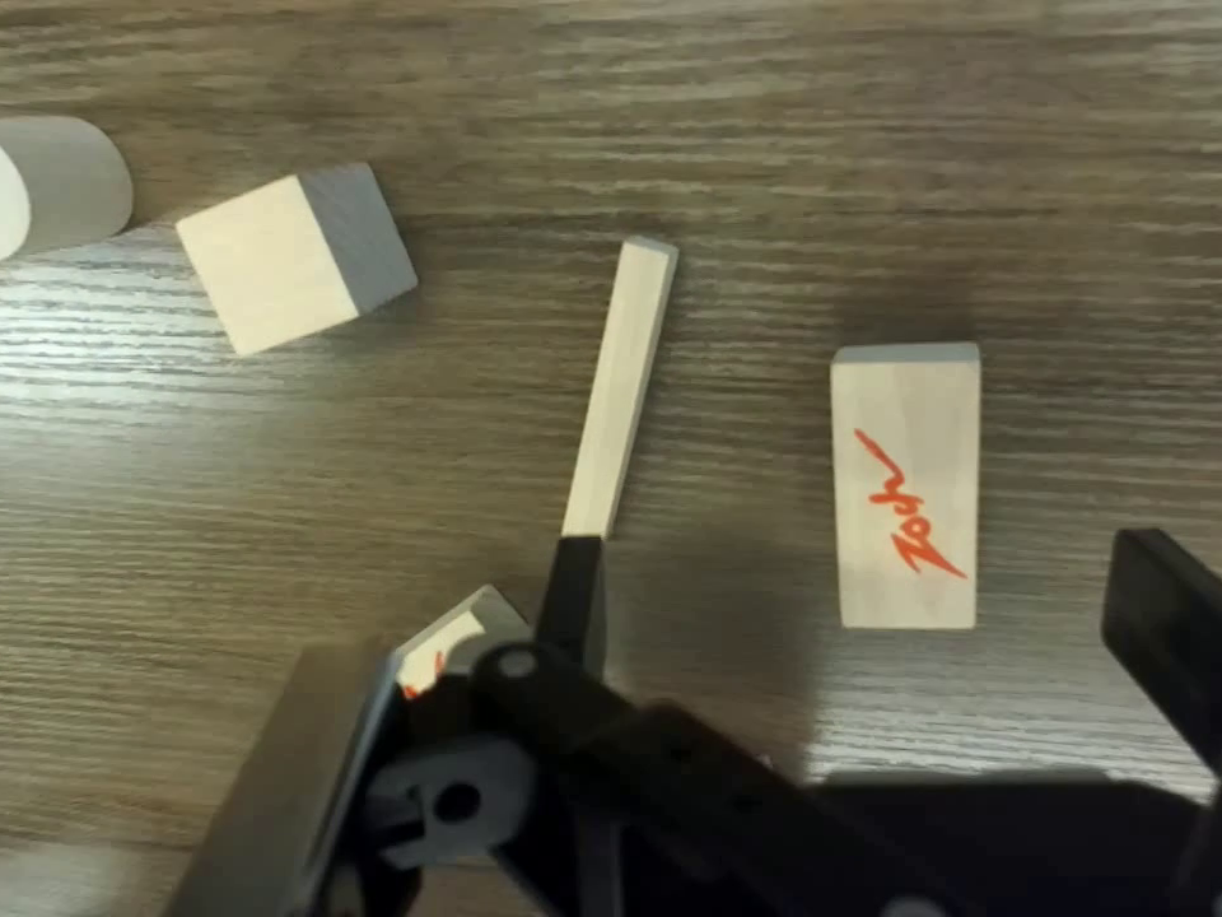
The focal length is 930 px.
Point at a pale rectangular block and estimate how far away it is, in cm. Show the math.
Location: (901, 383)
Edges: (905, 345), (905, 627)
Span in the image = 627 − 345 = 282 px
Physical span ≈ 5.9 cm
Depth = focal length × physical span ÷ span in the image = 930 × 5.9 ÷ 282 = 19.5 cm
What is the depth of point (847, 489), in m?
0.187
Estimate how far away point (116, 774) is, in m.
0.282
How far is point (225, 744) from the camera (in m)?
0.268
